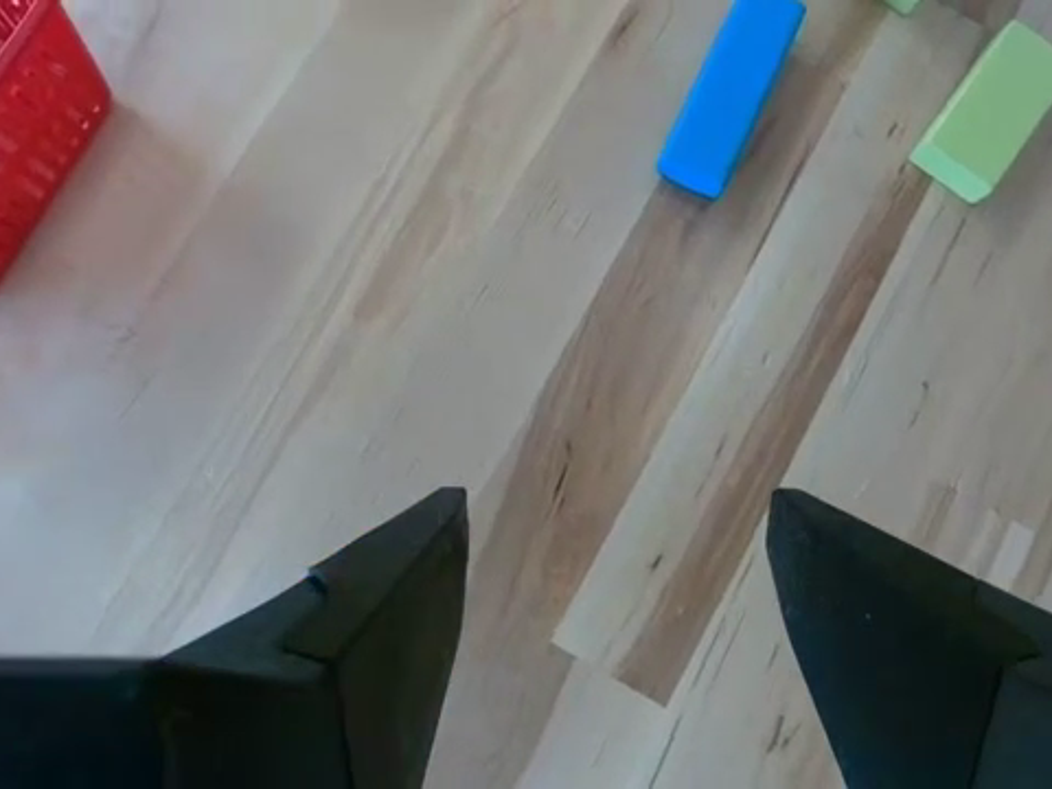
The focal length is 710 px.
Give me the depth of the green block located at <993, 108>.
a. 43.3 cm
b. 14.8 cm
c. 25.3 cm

c. 25.3 cm

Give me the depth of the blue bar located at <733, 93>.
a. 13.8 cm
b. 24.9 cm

b. 24.9 cm

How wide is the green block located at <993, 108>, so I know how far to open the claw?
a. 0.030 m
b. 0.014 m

a. 0.030 m

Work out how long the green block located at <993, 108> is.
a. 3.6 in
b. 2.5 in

b. 2.5 in

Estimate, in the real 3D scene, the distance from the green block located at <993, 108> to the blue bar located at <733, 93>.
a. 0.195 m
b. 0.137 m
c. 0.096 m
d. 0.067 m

c. 0.096 m

